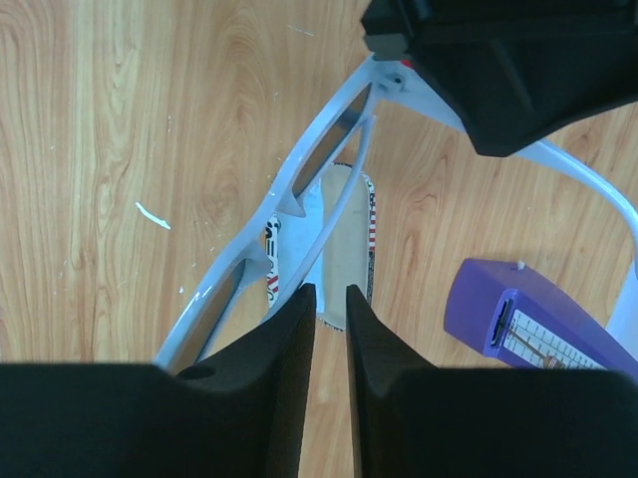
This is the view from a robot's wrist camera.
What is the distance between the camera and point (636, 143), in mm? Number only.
487

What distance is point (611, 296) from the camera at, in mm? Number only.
565

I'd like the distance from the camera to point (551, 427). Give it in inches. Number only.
1.2

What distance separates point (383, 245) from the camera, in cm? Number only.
43.8

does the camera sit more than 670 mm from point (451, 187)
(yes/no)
No.

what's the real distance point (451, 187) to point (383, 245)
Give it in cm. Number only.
9.3

